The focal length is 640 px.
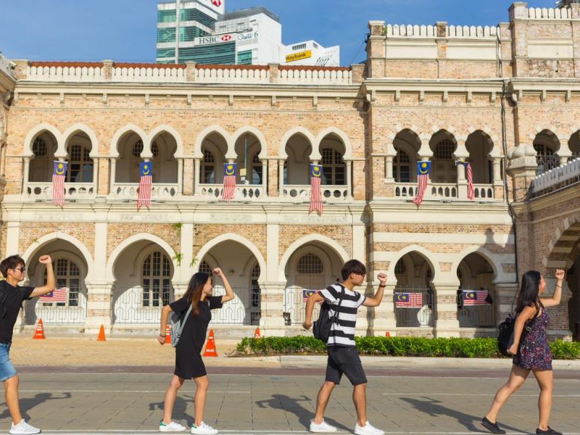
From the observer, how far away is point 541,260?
23139 millimetres

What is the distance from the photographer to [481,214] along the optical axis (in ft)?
80.9

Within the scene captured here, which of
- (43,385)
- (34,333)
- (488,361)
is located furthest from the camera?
(34,333)

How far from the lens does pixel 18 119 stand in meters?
25.1

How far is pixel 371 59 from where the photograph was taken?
2527 cm

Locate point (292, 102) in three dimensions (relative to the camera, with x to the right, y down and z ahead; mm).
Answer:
(98, -4618, 25829)

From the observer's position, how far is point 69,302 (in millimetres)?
26643

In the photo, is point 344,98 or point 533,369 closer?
point 533,369

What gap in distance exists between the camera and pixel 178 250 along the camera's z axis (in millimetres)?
24673

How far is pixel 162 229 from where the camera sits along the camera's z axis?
81.2 feet

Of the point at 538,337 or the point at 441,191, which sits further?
the point at 441,191

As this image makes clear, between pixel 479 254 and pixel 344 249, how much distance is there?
5175 millimetres

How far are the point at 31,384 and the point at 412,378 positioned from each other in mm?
7473

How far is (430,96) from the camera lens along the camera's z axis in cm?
2534

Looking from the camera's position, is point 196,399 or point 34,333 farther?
point 34,333

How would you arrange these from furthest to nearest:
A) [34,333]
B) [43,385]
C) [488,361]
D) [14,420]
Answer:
[34,333]
[488,361]
[43,385]
[14,420]

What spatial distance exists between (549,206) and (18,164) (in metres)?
19.9

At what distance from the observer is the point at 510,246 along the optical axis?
24.5m

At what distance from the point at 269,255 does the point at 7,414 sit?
55.9 feet

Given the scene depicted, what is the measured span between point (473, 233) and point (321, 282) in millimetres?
6661

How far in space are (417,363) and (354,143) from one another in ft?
38.3

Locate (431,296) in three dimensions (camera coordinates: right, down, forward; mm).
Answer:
(5787, 3231, 26588)

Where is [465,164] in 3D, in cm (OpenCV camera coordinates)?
(684, -206, 2534)
